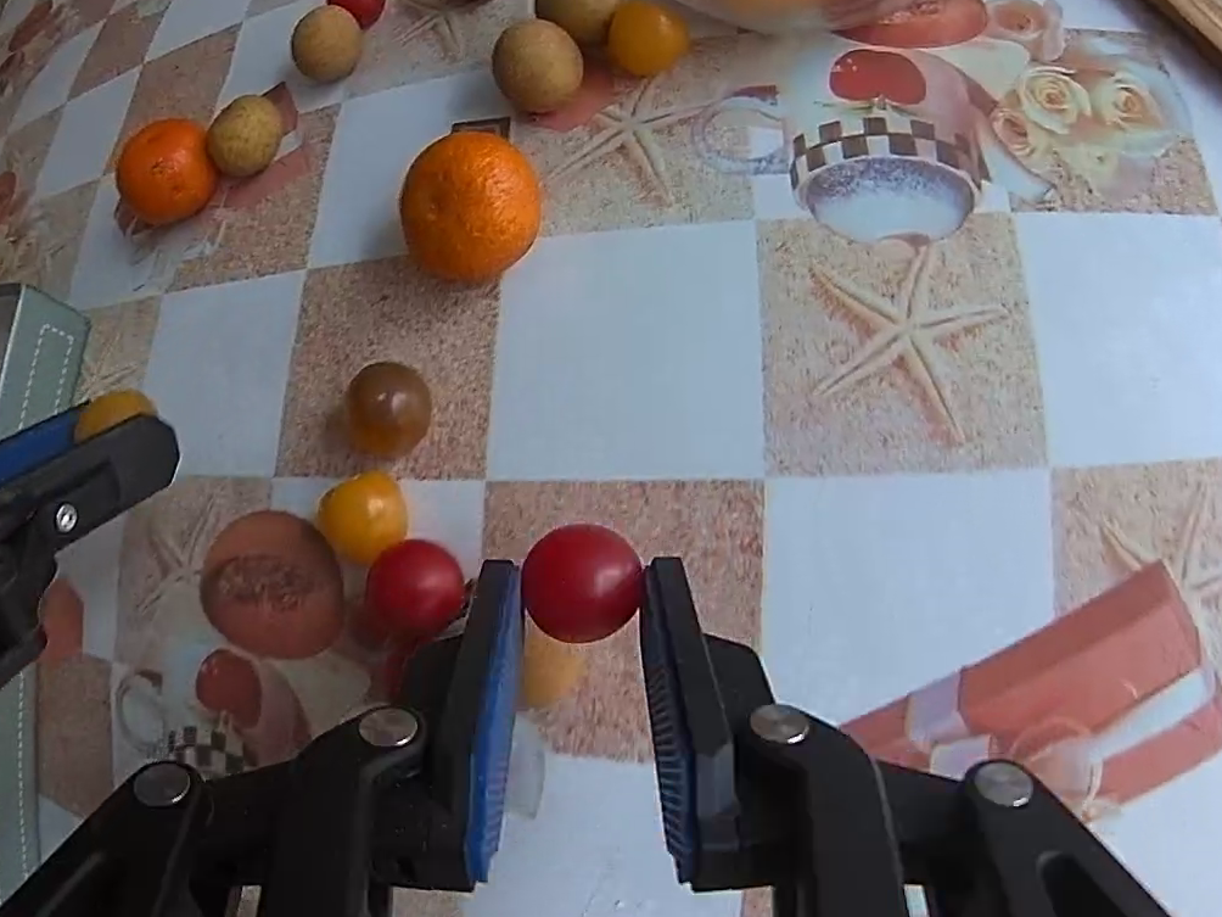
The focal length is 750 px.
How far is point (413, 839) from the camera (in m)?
0.06
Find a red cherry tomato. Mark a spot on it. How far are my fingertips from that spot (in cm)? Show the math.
Where the fingertips would meet: at (583, 603), depth ≈ 12.9 cm
Red cherry tomato: at (578, 574), depth ≈ 11.3 cm
Forward = object depth - fingertip depth = 11.3 - 12.9 = -1.6 cm
Right of the fingertips ≈ -0.1 cm
Down from the fingertips ≈ -0.9 cm
Total distance = √(forward² + right² + down²) = √((-1.6)² + (-0.1)² + (-0.9)²) = 1.8 cm
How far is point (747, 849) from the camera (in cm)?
6.2
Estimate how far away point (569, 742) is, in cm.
15.5
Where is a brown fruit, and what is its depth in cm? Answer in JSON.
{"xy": [537, 62], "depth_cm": 18.4}
